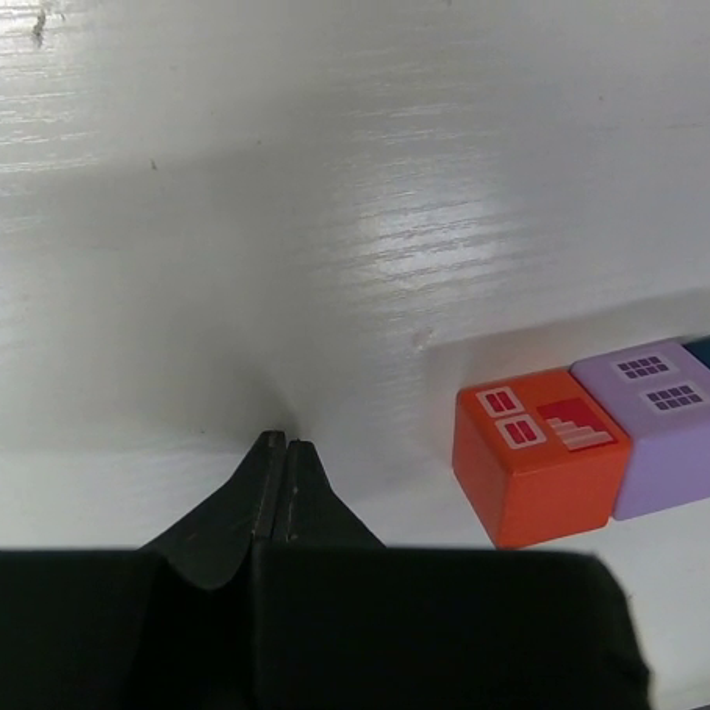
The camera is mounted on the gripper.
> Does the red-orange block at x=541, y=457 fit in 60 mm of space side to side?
yes
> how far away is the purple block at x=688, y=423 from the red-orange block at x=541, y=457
34 mm
